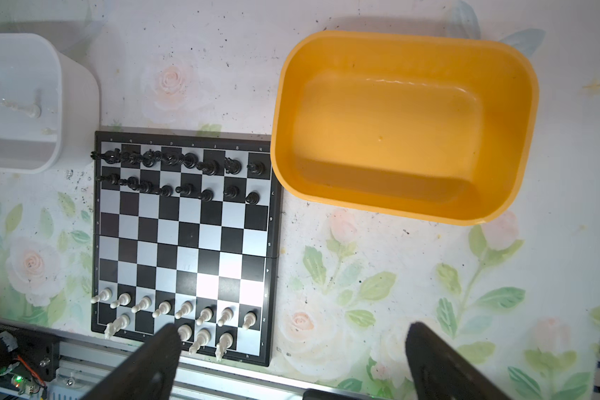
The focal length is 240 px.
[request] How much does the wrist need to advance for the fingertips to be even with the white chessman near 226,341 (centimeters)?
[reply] 14.3 centimeters
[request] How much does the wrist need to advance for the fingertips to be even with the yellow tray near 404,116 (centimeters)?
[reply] 24.1 centimeters
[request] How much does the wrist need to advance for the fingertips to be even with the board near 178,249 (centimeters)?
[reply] 20.9 centimeters
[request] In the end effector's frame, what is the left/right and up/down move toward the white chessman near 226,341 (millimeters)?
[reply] 88 millimeters left, then 213 millimeters down
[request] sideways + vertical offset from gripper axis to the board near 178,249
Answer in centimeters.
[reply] 15.8 centimeters left, then 11.9 centimeters down
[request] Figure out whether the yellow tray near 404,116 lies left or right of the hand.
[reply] Right
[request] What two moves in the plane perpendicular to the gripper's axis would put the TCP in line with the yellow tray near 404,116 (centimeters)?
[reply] 14.0 centimeters right, then 4.2 centimeters up
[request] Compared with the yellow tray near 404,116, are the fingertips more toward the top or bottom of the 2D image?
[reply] Bottom
